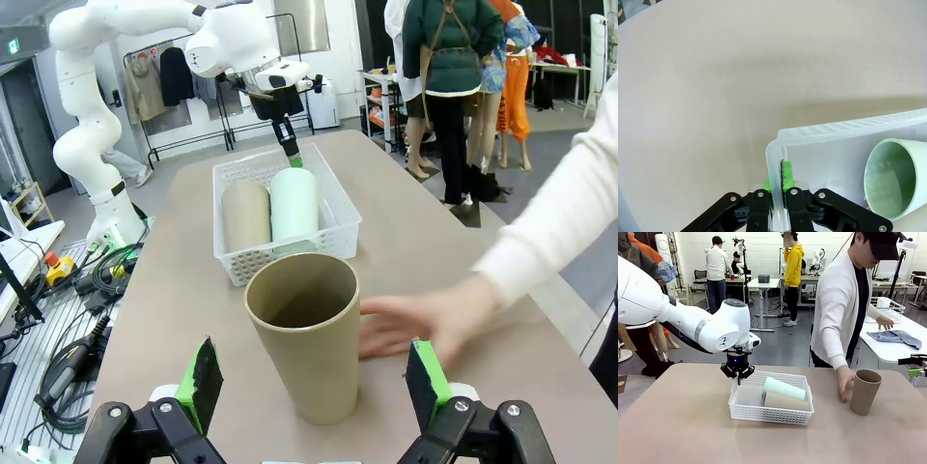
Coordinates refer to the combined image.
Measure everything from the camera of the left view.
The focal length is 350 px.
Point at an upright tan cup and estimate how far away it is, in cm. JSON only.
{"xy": [305, 334], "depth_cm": 22.5}
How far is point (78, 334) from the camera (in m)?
0.668
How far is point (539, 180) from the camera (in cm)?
230.1
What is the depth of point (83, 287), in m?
0.779
